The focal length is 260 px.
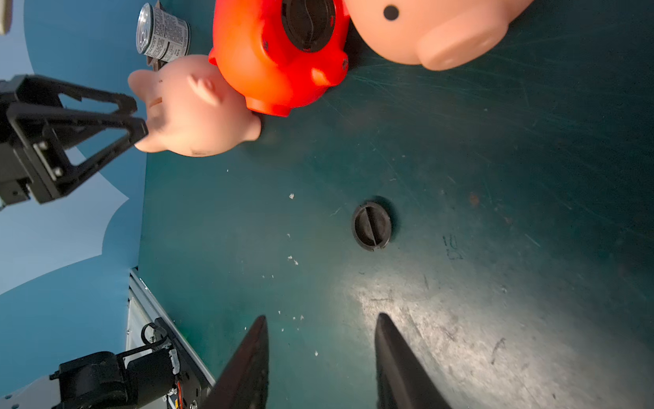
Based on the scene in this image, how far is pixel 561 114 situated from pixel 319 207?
6.94 inches

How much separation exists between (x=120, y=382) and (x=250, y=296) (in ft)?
0.79

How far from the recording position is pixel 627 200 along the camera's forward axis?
132 mm

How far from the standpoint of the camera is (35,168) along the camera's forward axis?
0.588ft

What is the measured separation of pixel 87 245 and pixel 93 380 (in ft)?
1.07

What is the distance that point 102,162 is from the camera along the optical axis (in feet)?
0.69

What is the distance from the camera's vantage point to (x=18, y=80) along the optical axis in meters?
0.19

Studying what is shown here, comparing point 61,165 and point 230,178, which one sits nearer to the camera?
point 61,165

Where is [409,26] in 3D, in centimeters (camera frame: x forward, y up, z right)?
(12.3, 7.9, 3.9)

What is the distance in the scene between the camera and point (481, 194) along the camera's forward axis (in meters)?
0.17

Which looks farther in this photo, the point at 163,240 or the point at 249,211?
the point at 163,240

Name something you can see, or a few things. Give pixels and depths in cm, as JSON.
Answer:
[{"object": "black round plug", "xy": [308, 13], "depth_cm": 18.2}, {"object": "red pig", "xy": [264, 64], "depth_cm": 18.4}]

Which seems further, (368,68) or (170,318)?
(170,318)

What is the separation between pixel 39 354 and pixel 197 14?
734 millimetres

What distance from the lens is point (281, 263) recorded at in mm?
286

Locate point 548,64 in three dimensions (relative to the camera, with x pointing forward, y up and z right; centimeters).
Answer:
(14.7, 7.2, 12.2)

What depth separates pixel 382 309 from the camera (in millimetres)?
213

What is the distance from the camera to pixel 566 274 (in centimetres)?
14.7
